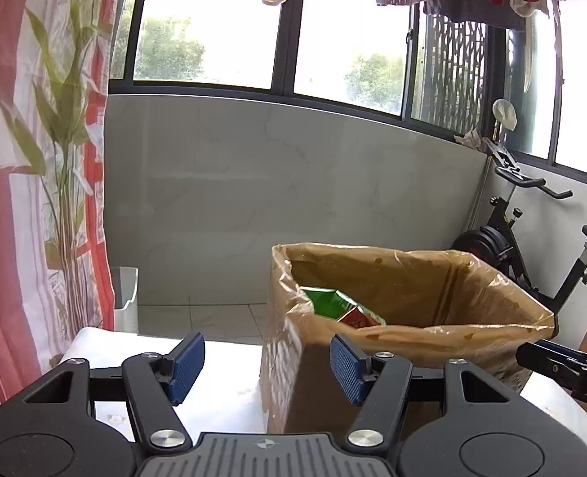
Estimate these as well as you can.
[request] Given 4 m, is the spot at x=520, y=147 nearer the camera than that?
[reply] Yes.
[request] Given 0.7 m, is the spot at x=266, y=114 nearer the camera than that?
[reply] No.
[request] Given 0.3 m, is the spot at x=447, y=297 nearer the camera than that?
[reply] No.
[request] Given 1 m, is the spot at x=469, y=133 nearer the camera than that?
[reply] No.
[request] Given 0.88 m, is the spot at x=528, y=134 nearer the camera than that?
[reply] No.
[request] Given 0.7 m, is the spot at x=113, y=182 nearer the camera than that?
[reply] No.
